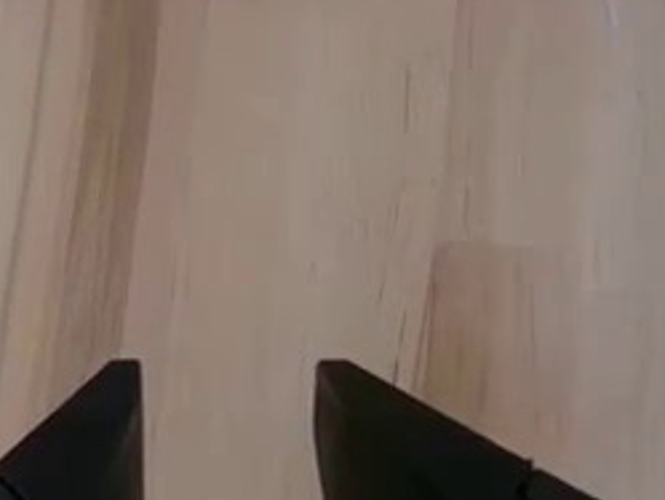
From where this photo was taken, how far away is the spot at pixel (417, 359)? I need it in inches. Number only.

12

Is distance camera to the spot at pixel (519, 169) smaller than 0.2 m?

no

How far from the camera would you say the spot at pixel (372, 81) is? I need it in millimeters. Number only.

326

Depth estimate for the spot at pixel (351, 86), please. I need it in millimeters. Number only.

327

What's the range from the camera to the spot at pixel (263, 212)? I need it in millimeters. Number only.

324

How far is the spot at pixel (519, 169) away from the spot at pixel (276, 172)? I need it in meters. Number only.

0.08

